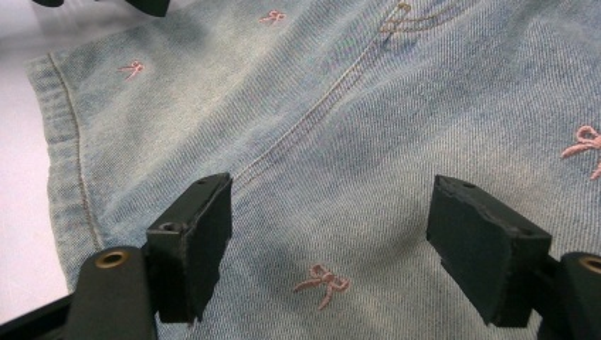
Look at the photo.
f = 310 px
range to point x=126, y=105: 0.211 m
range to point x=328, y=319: 0.116 m
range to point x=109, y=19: 0.277 m
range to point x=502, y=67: 0.133 m
